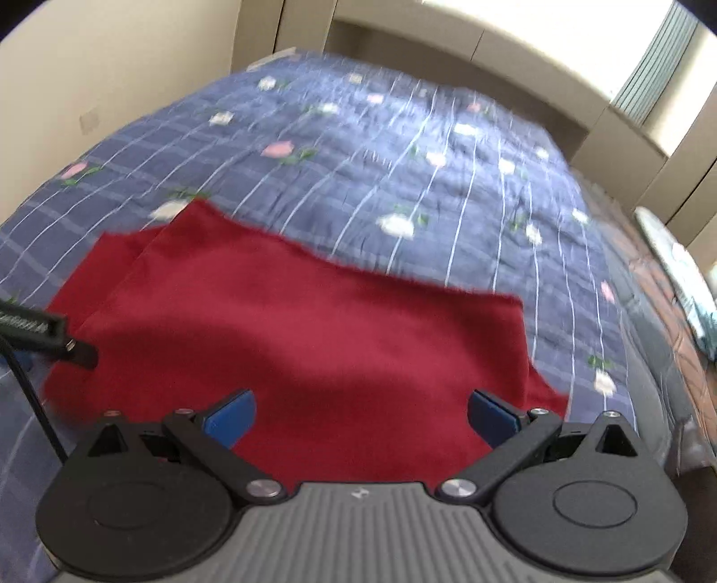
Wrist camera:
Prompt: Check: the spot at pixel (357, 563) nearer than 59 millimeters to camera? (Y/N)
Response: Y

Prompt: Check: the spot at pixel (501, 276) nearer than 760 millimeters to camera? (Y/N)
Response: Y

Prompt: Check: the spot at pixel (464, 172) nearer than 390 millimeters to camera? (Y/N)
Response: N

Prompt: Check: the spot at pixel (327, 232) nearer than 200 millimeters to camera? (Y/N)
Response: N

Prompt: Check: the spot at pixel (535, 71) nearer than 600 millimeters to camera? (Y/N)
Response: N

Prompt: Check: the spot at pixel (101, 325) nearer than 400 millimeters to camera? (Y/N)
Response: Y

